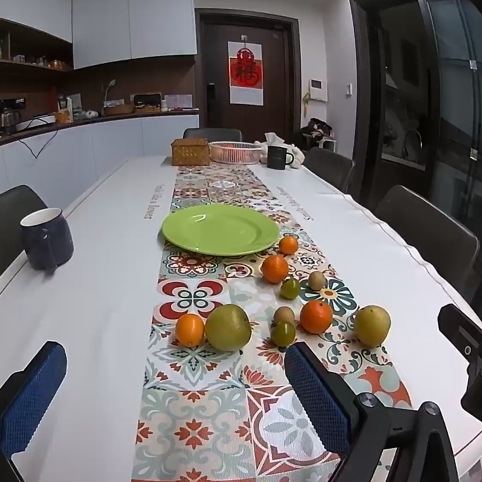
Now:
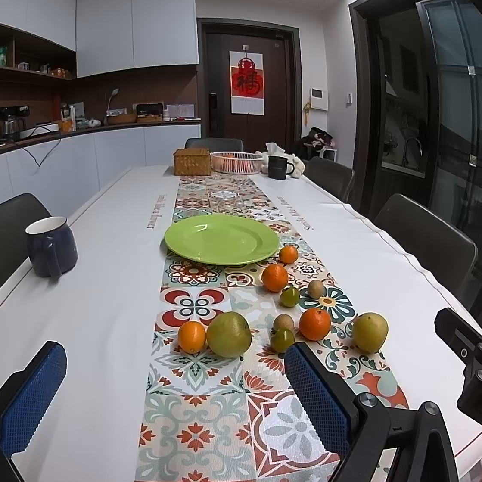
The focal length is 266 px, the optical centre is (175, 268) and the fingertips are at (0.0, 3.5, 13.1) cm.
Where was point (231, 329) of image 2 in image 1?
[230, 322]
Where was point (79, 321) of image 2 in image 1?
[74, 314]
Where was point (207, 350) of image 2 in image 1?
[205, 343]
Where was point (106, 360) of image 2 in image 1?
[102, 355]
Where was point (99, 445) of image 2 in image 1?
[94, 443]
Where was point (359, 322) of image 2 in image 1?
[360, 315]
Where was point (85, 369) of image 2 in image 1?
[83, 366]
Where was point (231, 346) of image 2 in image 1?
[230, 340]
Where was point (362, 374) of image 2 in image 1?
[363, 369]
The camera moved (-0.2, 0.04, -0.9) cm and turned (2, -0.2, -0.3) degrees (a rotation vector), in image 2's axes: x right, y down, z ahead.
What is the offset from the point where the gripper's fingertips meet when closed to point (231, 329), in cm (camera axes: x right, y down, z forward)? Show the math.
In image 1: (230, 322)
Lens distortion: small
Without the rotation = (230, 322) rotated by (-2, 0.2, 0.3) degrees = (231, 332)
Disparity in y = 332 - 329 = 3 px, too small to triangulate
Depth ≈ 25.8 cm
Right of the camera ≈ 5.6 cm
Down from the camera ≈ 6.1 cm
Offset = (right, down, depth) - fingertips = (5.6, 6.1, 25.8) - (0.0, 3.5, 13.1) = (5.6, 2.6, 12.7) cm
Between the fingers? no
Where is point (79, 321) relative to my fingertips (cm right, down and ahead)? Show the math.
In image 1: (74, 314)
Lens distortion: small
Without the rotation = (74, 314) rotated by (-2, 0.2, 0.3) degrees = (74, 323)
Disparity in x = 74 - 79 = -5 px, too small to triangulate
Depth ≈ 33.6 cm
Right of the camera ≈ -12.9 cm
Down from the camera ≈ 7.0 cm
Offset = (right, down, depth) - fingertips = (-12.9, 7.0, 33.6) - (0.0, 3.5, 13.1) = (-12.9, 3.5, 20.5) cm
Between the fingers? no
